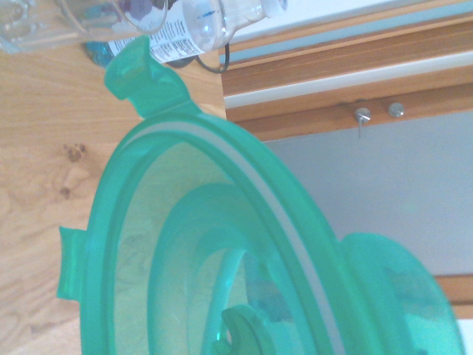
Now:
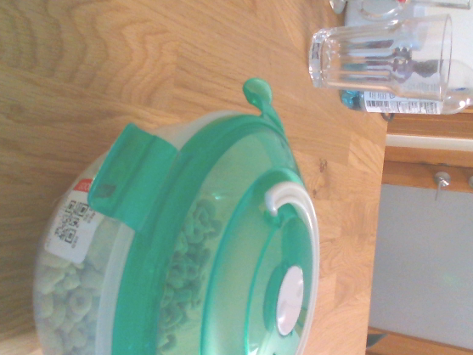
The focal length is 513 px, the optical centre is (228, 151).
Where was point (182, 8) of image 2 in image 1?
out of view
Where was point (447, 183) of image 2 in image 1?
[368, 118]
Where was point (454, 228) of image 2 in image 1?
[385, 161]
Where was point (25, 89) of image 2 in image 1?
out of view
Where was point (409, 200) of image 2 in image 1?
[337, 144]
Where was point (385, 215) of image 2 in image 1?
[317, 165]
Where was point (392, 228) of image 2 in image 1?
[326, 176]
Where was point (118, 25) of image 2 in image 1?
out of view
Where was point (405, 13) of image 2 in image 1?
out of view
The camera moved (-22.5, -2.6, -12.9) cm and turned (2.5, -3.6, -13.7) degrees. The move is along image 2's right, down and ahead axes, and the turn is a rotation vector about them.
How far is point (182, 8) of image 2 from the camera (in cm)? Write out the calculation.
Match in image 1: out of view, so can't triangulate
Depth ≈ 34.3 cm
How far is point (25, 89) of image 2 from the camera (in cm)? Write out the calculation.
Match in image 1: out of view, so can't triangulate
Depth ≈ 24.2 cm
